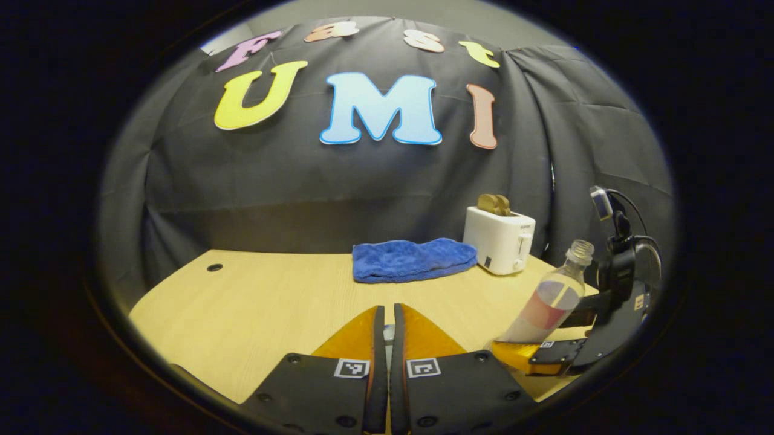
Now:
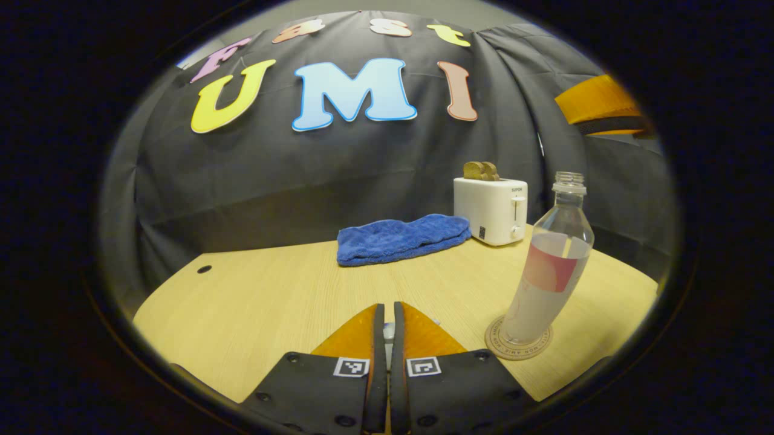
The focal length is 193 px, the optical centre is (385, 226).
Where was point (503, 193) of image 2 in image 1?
[512, 229]
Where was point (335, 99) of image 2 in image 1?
[364, 115]
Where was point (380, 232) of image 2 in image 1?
[393, 251]
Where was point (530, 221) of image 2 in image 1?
[531, 252]
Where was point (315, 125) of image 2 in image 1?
[343, 140]
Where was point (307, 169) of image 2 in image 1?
[330, 183]
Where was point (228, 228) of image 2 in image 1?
[242, 229]
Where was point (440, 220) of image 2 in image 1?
[450, 245]
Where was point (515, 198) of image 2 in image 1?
[522, 235]
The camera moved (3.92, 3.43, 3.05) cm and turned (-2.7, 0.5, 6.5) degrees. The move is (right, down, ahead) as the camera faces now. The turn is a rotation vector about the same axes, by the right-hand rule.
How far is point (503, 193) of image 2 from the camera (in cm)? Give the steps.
Same point in image 1: (512, 229)
Lens distortion: too large to triangulate
Depth by eye ≈ 35.0 cm
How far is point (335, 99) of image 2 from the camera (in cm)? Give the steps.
Same point in image 1: (364, 115)
Lens distortion: too large to triangulate
Depth by eye ≈ 43.6 cm
